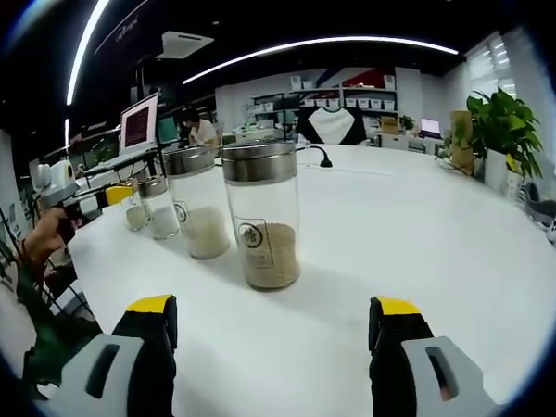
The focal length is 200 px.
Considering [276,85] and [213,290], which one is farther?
[276,85]

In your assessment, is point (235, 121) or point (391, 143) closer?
point (391, 143)

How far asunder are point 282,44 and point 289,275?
4.347 m

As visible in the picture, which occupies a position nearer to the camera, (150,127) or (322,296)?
(322,296)

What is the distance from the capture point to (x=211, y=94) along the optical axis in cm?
538.6

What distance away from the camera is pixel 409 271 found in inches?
6.19

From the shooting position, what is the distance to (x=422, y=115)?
130.34 inches

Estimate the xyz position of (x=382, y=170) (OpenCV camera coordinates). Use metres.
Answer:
(0.305, -0.113, 0.507)

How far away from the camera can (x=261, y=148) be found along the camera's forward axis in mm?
113

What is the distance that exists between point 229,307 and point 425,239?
0.794 feet

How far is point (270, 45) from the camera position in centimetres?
299.0

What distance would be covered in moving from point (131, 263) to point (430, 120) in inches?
139.64

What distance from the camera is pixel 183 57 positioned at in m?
2.490

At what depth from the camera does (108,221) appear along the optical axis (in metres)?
0.324

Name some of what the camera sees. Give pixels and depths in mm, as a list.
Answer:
- short shaker (157,208): 230 mm

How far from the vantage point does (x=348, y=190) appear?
37.0 cm

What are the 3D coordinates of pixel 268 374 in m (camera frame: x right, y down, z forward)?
(-0.005, 0.105, 0.090)

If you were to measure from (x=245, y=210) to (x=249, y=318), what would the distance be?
3.33 inches
